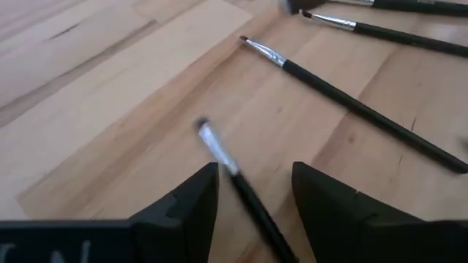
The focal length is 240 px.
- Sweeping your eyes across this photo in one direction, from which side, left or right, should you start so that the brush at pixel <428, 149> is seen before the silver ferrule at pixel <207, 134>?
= right
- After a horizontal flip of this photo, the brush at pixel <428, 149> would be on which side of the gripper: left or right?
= left
